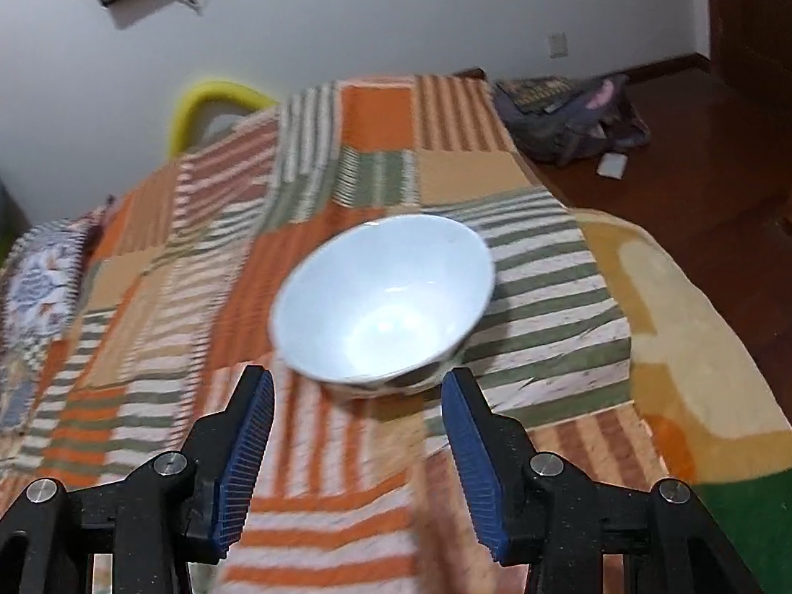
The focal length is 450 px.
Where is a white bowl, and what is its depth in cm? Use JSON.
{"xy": [385, 299], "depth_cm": 33.1}
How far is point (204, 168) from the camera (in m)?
0.706
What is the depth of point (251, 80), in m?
1.342
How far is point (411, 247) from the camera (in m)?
0.325
